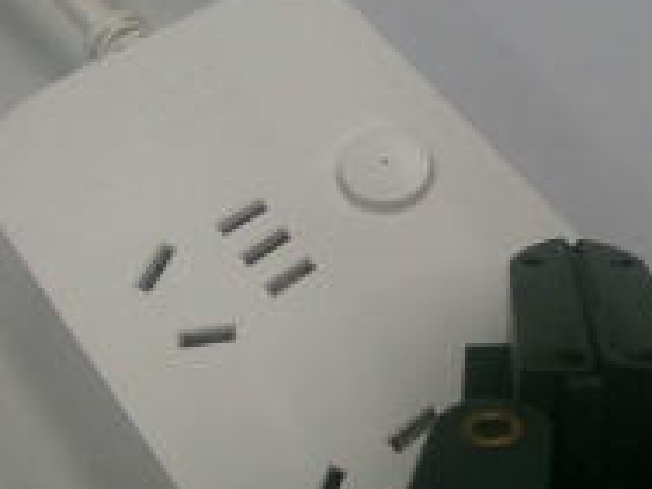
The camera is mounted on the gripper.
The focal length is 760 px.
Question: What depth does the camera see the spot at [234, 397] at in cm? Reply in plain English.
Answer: I'd estimate 10.6 cm.

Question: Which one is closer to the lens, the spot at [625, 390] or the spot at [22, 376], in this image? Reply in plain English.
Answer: The spot at [625, 390] is the nearer one.

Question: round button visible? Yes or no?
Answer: Yes

